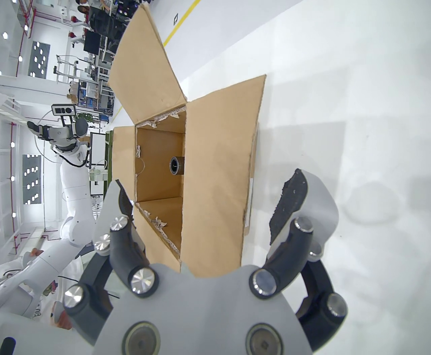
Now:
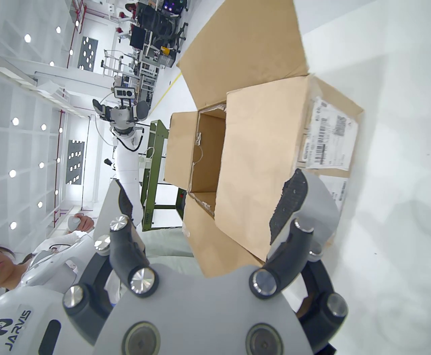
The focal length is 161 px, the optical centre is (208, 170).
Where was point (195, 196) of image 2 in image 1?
[140, 205]
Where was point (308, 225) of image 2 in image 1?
on the gripper
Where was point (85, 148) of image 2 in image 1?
[42, 163]
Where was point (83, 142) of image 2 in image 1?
[39, 156]
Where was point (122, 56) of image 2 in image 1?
[77, 61]
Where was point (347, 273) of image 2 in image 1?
[265, 260]
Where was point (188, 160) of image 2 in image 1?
[131, 172]
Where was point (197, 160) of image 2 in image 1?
[139, 171]
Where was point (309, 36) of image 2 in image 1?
[227, 53]
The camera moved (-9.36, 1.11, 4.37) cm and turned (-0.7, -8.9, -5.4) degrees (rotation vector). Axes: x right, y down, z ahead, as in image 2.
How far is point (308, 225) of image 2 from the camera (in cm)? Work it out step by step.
In image 1: it moves with the camera, so can't triangulate
Depth by eye ≈ 7.2 cm
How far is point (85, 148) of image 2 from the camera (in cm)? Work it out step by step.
In image 1: (42, 163)
Lens distortion: too large to triangulate
Depth by eye ≈ 582.9 cm
